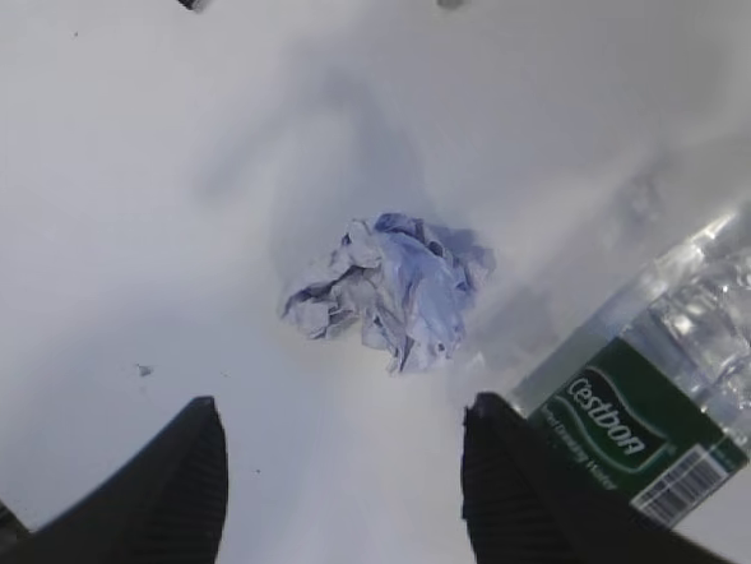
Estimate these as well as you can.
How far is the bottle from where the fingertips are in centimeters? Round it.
About 14 centimeters.

